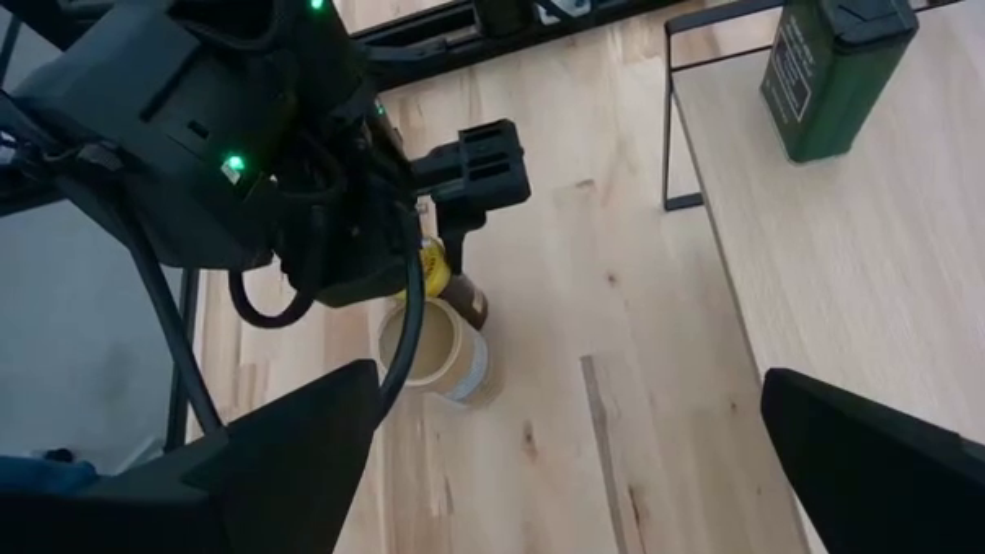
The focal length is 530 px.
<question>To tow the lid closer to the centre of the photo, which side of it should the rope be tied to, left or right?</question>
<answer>Left</answer>
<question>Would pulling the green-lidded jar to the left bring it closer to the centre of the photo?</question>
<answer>Yes</answer>
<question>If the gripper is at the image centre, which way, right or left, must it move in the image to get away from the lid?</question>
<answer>Left</answer>
